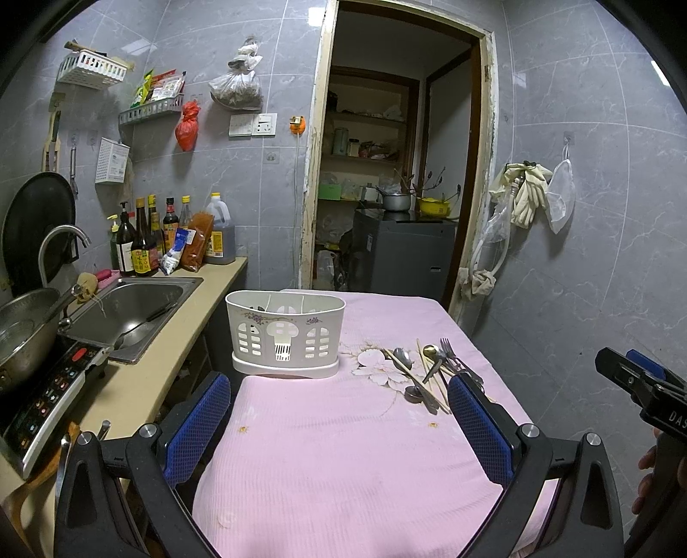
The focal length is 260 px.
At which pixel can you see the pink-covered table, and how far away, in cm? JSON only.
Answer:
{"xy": [344, 451], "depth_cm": 30.4}

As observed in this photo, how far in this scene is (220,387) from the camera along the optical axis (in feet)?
0.32

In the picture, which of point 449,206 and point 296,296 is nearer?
point 296,296

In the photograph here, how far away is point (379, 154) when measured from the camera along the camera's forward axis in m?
2.01

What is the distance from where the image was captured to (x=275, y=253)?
3.212 feet

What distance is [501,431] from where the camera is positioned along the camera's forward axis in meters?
0.07

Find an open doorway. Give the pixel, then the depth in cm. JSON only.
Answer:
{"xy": [395, 172], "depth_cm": 208.9}

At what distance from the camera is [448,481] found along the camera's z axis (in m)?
0.26

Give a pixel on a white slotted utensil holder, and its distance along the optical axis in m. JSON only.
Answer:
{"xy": [286, 333], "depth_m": 0.390}

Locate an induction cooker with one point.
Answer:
[52, 386]

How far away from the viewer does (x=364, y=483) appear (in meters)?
0.26

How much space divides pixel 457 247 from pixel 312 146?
0.79 metres

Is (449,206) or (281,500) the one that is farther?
(449,206)

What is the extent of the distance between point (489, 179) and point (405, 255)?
0.64 meters

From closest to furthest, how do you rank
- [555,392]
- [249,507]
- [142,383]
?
[249,507] → [142,383] → [555,392]

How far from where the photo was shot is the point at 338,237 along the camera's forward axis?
212.3cm

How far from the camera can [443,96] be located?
138.6 cm

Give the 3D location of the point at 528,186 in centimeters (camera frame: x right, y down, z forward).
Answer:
(69.7, -41.6, 72.3)

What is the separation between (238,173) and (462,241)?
3.246 feet

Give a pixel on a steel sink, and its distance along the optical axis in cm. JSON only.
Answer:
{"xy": [129, 309], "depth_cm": 67.8}

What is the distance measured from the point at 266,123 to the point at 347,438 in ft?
3.12

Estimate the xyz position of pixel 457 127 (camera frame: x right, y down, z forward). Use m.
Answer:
(0.752, -1.096, 1.302)
